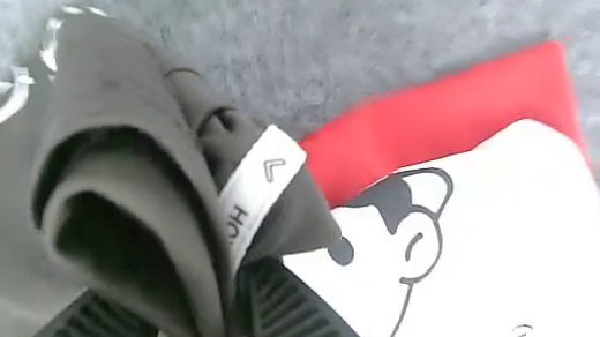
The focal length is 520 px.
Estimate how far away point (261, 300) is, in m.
0.109
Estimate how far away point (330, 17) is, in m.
0.239
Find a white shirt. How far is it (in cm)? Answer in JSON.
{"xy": [473, 275], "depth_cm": 19.1}
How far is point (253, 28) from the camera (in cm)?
23.6
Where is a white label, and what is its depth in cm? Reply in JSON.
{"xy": [253, 182], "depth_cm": 12.1}
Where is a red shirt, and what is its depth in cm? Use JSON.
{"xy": [437, 111], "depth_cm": 22.2}
